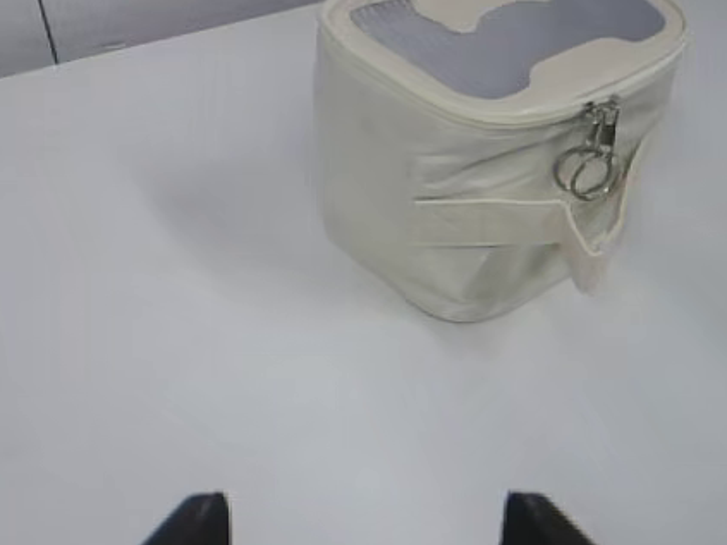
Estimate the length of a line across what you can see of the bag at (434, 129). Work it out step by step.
True span ≈ 17.9 cm
Edges: (318, 129), (650, 129)
Span in the image = 650 − 318 = 332 px
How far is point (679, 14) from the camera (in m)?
0.453
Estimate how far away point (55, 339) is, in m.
0.474
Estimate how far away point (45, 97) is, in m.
0.639
